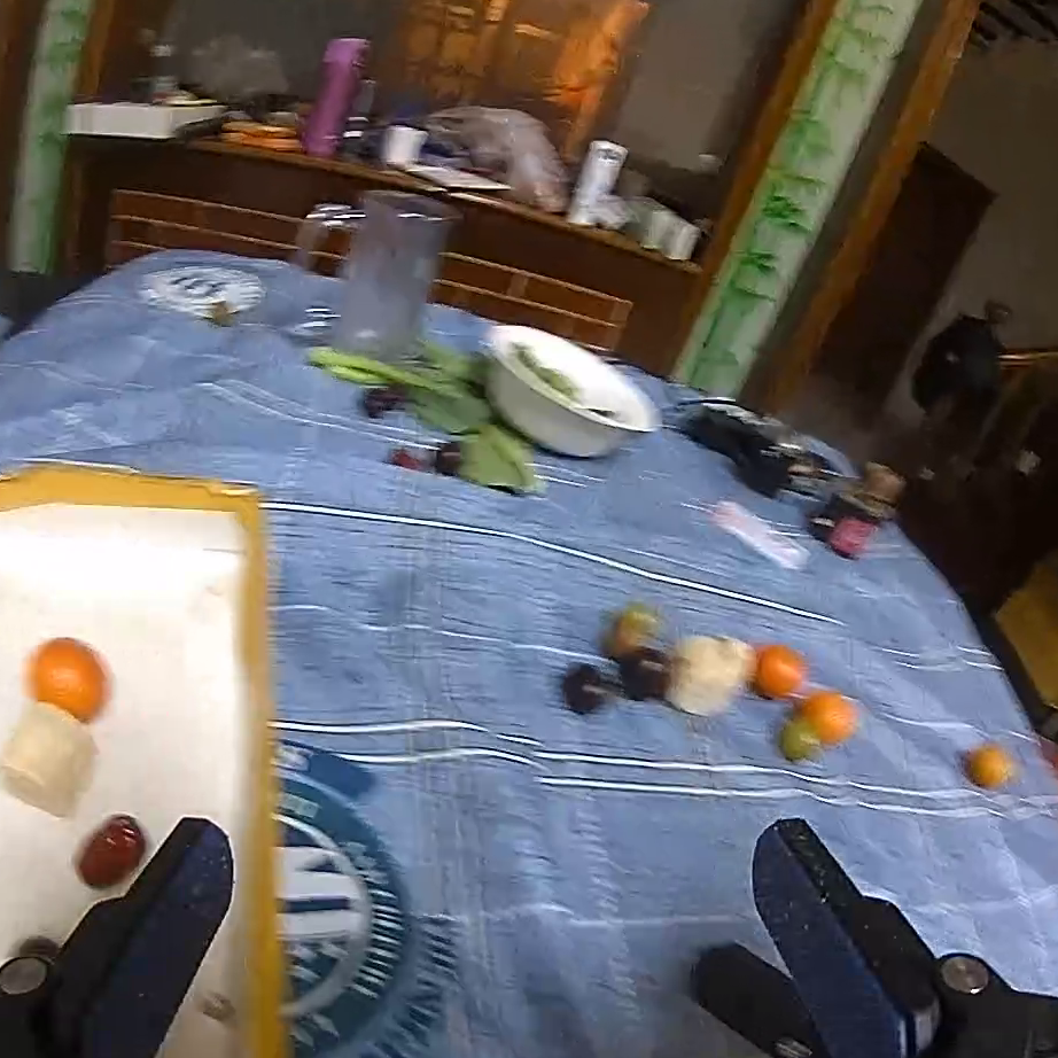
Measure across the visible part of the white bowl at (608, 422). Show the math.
Actual size ≈ 13.0 cm
Opposite edges: (489, 360), (637, 434)
Size in the image = √((637 - 489)² + (434 - 360)²) = 165 px
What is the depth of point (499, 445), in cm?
52.5
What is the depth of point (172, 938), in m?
0.086
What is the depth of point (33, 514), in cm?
30.2
